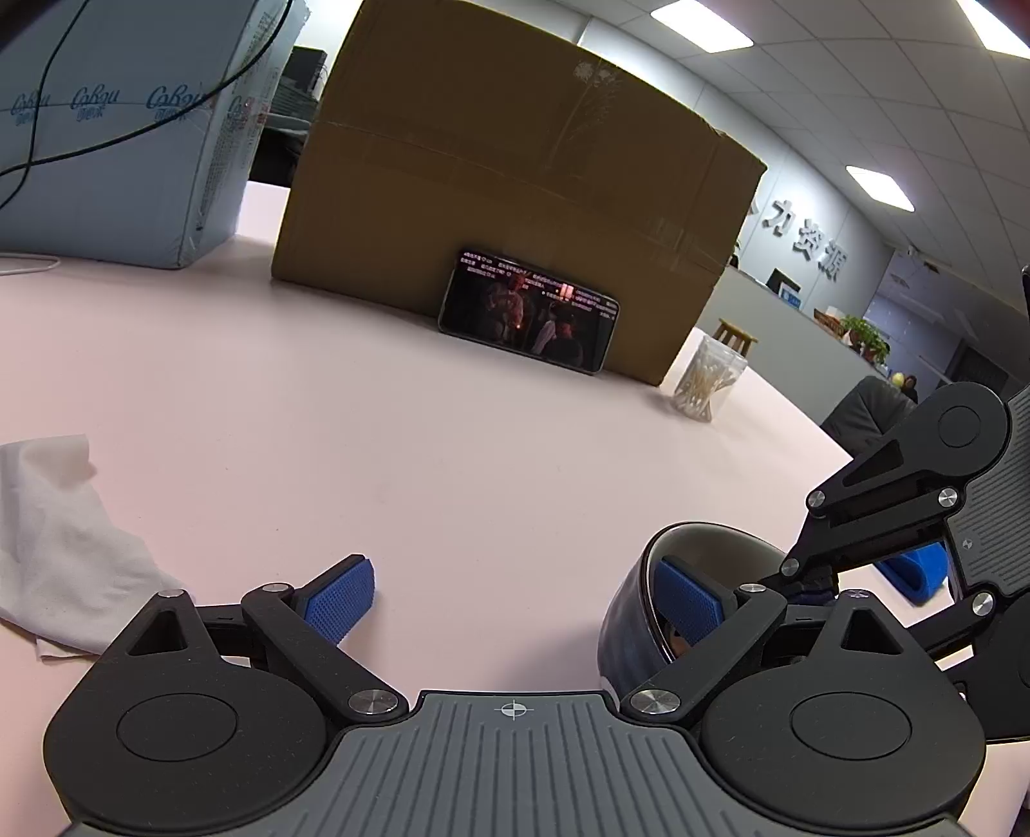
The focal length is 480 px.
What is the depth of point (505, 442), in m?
0.275
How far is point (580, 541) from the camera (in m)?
0.224
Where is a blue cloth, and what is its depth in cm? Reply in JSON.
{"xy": [917, 573], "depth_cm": 30.8}
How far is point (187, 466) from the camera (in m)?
0.160
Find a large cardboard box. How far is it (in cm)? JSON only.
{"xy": [463, 126], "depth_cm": 31.2}
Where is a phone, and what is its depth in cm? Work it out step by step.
Location: (502, 303)
Endpoints: (518, 353), (541, 271)
Size in pixels = sqrt((541 - 518)^2 + (353 - 271)^2) = 85 px
Physical size: about 7.3 cm
Distance = focal length * physical size / size in pixels = 480 * 7.3 / 85 = 41.2 cm
